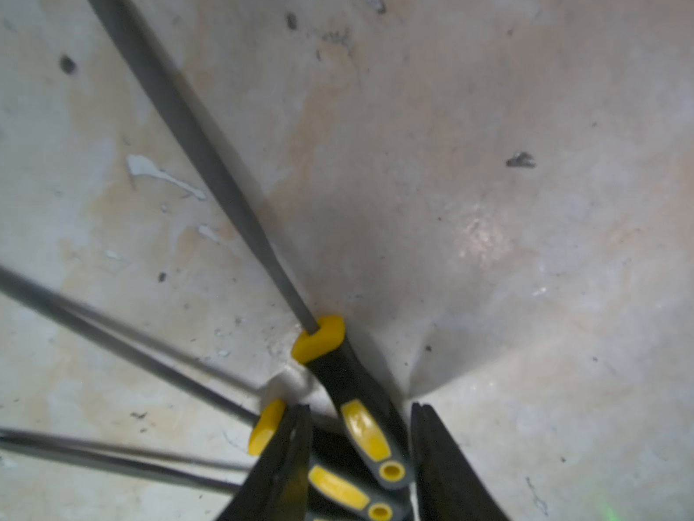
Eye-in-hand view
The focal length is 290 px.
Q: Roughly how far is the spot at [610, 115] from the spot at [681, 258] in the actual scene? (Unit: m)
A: 0.048 m.
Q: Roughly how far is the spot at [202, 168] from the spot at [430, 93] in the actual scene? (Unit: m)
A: 0.061 m.
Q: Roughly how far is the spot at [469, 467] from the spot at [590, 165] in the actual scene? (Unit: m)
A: 0.076 m.
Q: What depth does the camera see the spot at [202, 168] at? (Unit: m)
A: 0.077 m.
